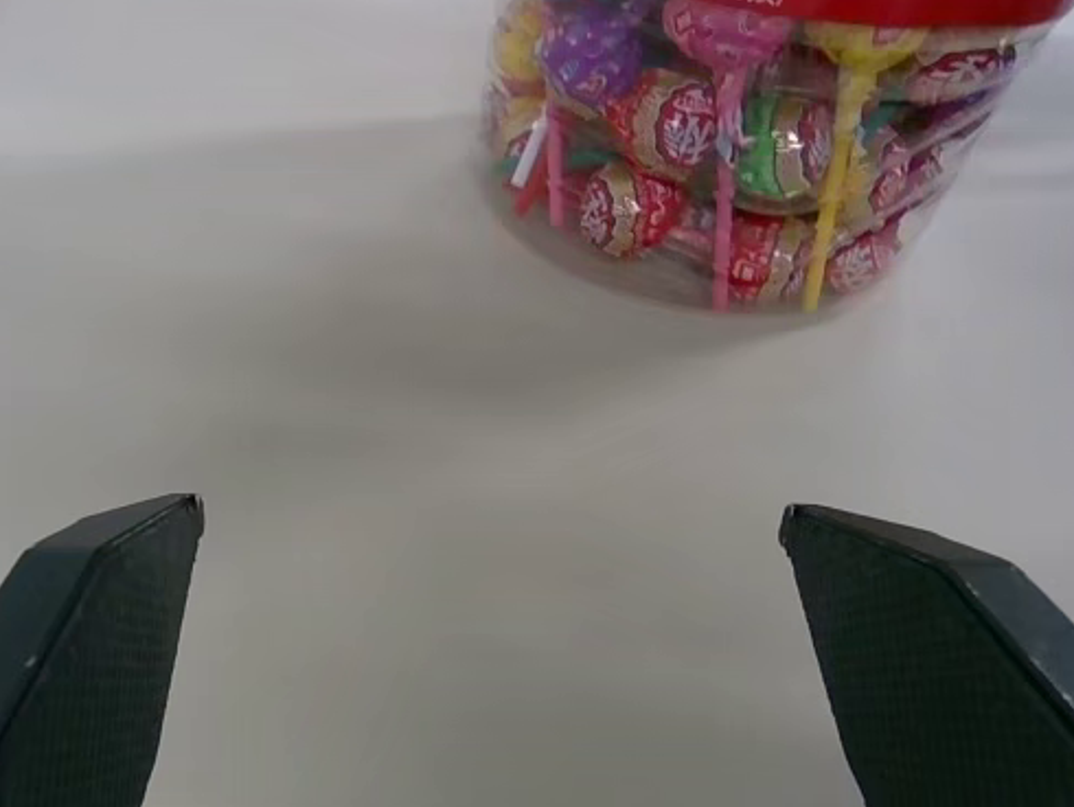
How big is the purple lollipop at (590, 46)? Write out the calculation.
Physical size ≈ 2.3 cm
Edges: (590, 3), (590, 112)
Size in pixels = 112 - 3 = 109 px
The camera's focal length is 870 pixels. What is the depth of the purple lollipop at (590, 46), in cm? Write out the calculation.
Depth = focal length · physical size / size in pixels = 870 · 2.3 / 109 = 18.4 cm
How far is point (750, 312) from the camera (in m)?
0.225
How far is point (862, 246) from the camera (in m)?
0.203
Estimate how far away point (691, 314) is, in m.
0.223
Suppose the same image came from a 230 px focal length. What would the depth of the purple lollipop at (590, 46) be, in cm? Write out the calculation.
Depth = focal length · physical size / size in pixels = 230 · 2.3 / 109 = 4.9 cm
